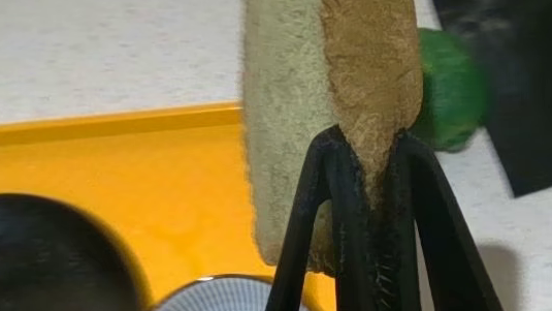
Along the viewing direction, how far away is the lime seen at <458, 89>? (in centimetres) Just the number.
43.1
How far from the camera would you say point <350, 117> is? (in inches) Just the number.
4.5
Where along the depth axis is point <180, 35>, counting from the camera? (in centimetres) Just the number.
52.5
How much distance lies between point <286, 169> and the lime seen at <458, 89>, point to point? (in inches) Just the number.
12.4
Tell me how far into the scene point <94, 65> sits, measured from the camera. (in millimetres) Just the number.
519
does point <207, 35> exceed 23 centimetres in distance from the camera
Yes.
